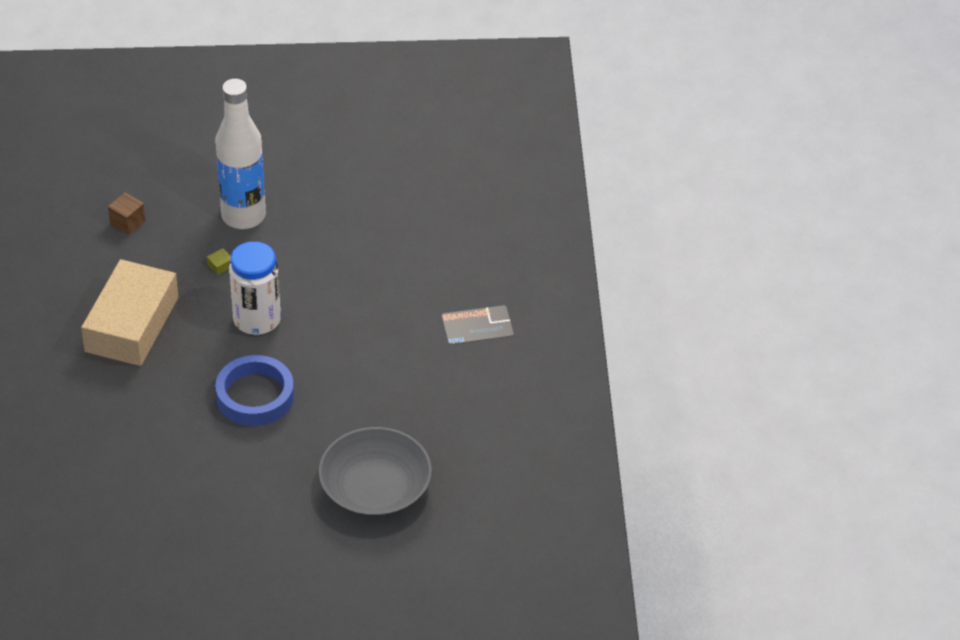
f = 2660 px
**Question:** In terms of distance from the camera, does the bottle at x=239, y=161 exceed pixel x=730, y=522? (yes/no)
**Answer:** no

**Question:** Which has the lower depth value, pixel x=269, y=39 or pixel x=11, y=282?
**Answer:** pixel x=11, y=282

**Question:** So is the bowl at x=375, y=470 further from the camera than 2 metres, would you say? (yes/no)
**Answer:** yes

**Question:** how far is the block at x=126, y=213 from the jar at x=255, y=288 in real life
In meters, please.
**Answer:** 0.3 metres

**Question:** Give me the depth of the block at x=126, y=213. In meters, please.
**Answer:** 3.6 metres

